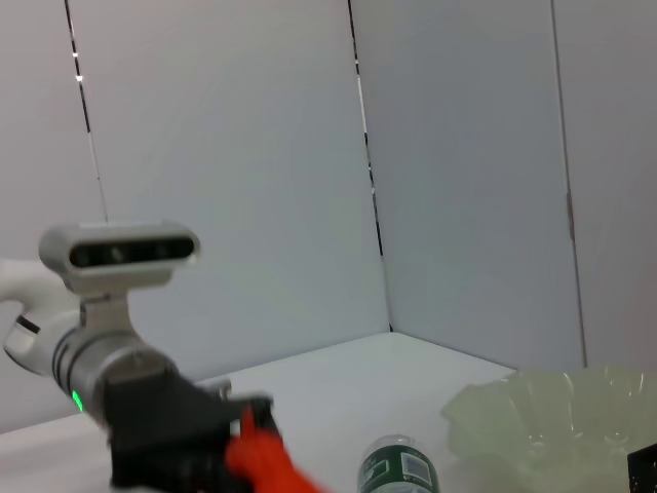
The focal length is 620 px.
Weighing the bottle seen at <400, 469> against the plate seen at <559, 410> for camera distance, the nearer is the bottle.
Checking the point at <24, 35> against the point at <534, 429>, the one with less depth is the point at <534, 429>.
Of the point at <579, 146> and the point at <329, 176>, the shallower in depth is the point at <579, 146>.
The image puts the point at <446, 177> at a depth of 0.82 metres.
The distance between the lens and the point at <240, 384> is 0.85 metres.
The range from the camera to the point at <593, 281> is 0.63 metres.
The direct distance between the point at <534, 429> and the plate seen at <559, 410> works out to 0.03 metres.
